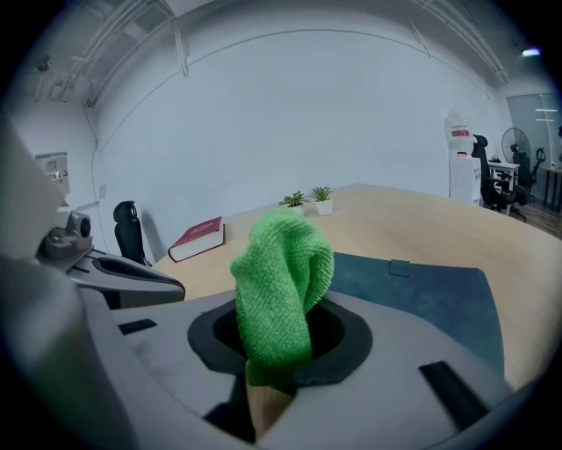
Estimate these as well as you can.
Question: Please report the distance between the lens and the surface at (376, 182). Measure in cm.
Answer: 86 centimeters

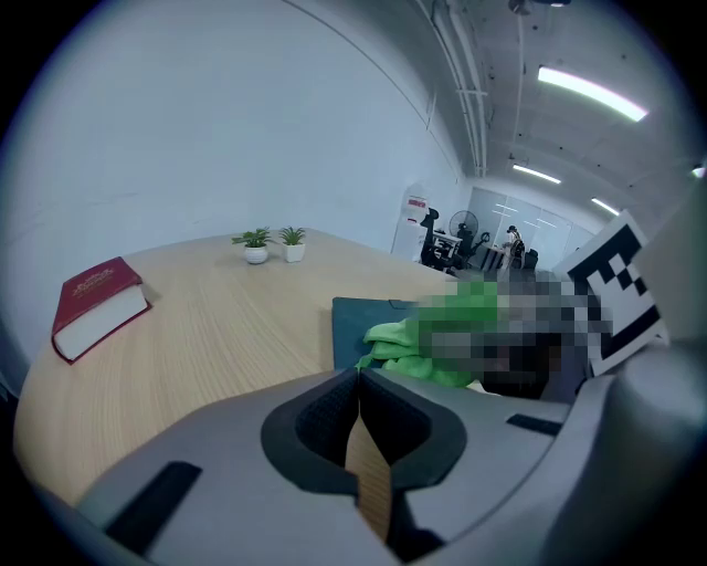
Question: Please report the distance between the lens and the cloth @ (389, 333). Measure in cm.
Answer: 17 centimeters

